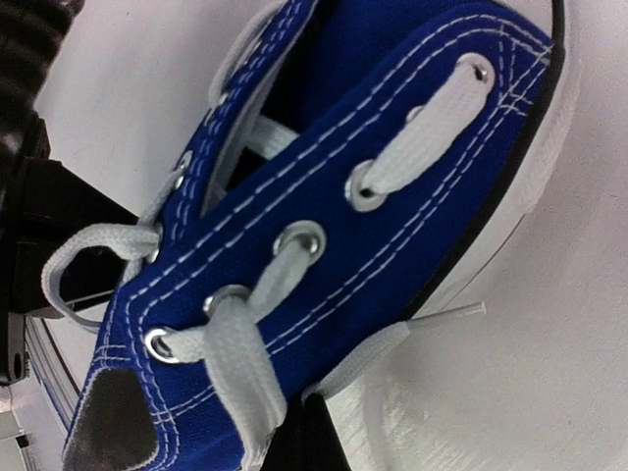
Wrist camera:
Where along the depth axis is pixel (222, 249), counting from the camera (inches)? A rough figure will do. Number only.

2

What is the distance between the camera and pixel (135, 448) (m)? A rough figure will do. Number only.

0.08

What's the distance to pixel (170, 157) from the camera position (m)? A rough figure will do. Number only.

0.16

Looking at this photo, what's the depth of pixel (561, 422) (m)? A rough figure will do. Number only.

0.08

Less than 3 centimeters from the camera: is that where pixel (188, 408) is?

no

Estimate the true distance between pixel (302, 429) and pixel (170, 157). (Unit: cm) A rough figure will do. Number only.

14

